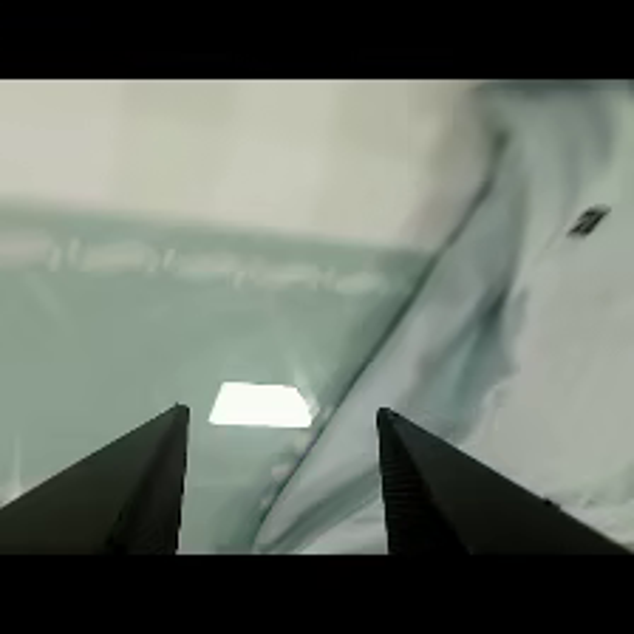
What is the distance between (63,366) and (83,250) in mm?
49

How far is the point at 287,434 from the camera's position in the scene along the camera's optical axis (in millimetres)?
325

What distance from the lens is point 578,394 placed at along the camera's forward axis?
1.307 feet

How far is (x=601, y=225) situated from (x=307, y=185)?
164 mm

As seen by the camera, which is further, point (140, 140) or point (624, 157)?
point (624, 157)

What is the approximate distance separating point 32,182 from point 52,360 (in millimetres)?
70

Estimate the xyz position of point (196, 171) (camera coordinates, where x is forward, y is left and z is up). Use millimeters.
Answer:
(246, 36, 57)

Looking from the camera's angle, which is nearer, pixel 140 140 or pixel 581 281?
pixel 140 140

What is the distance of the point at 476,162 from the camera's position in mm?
291

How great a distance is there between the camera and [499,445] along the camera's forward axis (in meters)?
0.393

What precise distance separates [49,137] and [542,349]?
0.876 ft

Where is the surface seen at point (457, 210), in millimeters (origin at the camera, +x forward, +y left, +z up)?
(299, -71, 52)

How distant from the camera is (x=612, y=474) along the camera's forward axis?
458mm

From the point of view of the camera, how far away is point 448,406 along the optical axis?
359 millimetres

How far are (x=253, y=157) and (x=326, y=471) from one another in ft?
0.557

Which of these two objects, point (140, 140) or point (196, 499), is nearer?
point (140, 140)

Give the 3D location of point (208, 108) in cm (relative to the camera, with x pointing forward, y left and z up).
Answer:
(23.7, 3.0, 7.6)

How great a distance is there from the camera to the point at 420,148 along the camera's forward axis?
0.277 meters

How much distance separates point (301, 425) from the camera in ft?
1.069

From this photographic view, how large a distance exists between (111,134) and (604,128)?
21.9 centimetres

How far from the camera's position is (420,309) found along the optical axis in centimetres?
31.9
